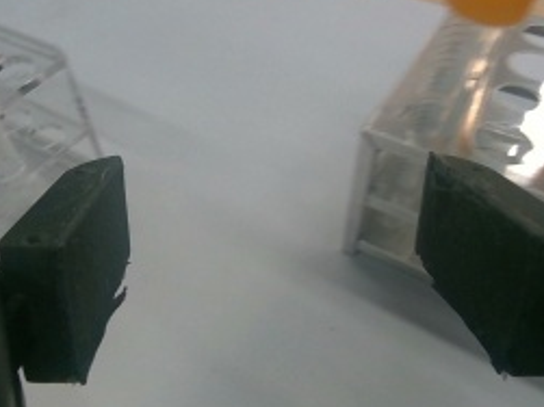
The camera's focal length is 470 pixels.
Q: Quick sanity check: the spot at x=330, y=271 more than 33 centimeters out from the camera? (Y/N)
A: N
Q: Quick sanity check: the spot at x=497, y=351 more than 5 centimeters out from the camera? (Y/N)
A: Y
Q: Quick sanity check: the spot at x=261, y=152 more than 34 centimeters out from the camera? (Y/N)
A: N
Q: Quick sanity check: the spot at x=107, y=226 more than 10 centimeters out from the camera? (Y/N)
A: N
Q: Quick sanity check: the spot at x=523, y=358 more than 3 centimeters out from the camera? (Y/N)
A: Y
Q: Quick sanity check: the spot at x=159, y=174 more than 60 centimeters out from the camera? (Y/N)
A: N
